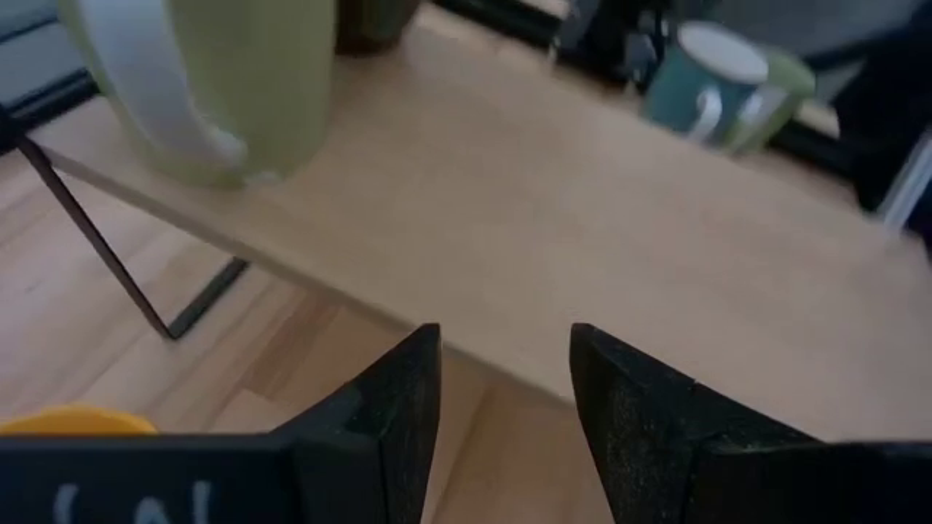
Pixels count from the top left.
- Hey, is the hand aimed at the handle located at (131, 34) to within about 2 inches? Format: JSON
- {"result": false}
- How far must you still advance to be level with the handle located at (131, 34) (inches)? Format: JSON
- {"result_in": 0.5}
